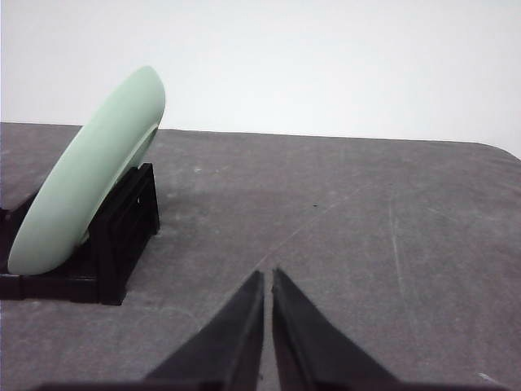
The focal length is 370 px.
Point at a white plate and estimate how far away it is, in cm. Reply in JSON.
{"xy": [111, 144], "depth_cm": 23.9}
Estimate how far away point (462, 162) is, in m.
0.621
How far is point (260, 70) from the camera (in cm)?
67.1
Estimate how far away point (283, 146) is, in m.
0.658
